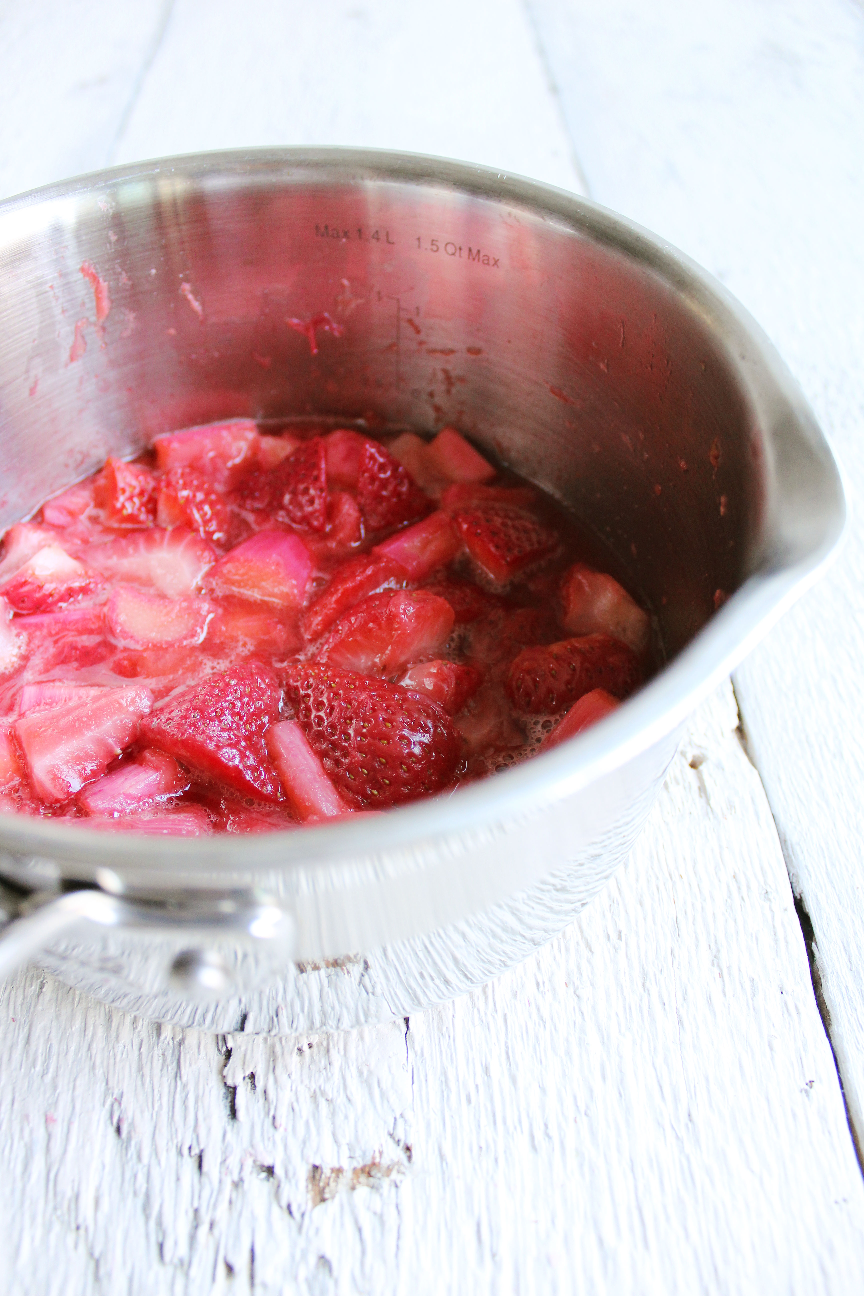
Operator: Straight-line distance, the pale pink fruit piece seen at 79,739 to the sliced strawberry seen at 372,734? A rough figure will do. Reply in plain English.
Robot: roughly 5 centimeters
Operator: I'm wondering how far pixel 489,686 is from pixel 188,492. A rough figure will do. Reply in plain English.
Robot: About 7 centimeters.
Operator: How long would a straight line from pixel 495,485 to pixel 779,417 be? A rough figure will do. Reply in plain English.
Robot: roughly 10 centimeters
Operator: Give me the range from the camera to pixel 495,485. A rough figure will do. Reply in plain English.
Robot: Approximately 29 centimeters.
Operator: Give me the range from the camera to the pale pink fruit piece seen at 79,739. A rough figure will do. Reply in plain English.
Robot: 23 centimeters.
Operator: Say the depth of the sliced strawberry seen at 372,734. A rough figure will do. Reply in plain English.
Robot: Maybe 23 centimeters.
